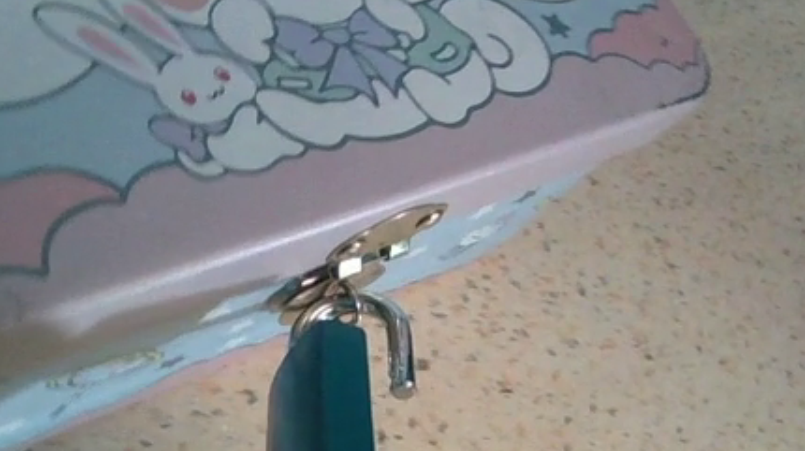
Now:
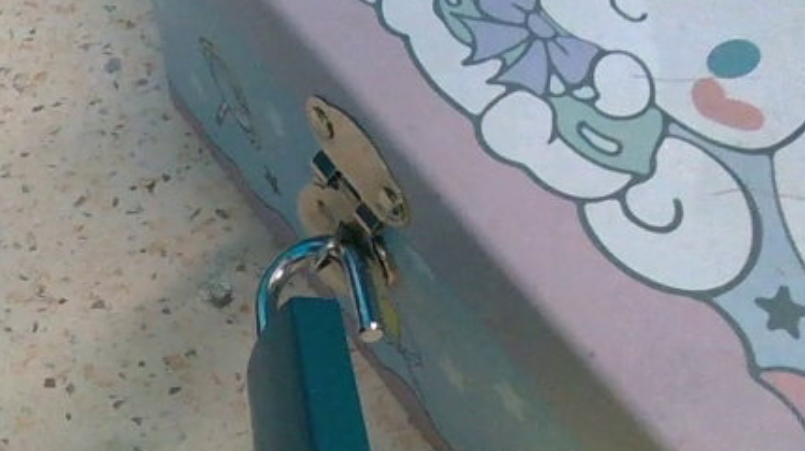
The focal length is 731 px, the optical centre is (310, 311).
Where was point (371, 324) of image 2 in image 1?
moved
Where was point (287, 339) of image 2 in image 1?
moved
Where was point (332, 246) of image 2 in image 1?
moved
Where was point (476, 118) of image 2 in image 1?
moved
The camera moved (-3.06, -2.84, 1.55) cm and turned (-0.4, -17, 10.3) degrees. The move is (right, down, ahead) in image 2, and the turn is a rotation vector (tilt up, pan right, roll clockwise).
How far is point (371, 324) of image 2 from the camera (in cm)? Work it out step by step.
Same point in image 1: it moved, so can't triangulate
Depth ≈ 10.4 cm
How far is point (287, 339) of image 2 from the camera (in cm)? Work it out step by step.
Same point in image 1: it moved, so can't triangulate
Depth ≈ 9.3 cm
